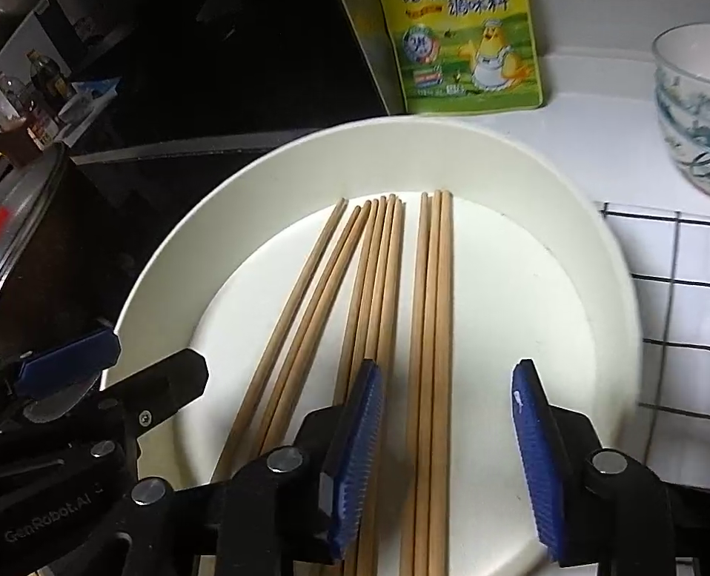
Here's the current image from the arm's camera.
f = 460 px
How far is the spot at pixel (534, 195) from me, looking through this camera? Answer: 22.6 centimeters
What is the depth value of the spot at pixel (623, 305)? Answer: 15.2 centimeters
ok so the spot at pixel (608, 461) and the spot at pixel (679, 454), which one is further away from the camera in this shot Answer: the spot at pixel (679, 454)
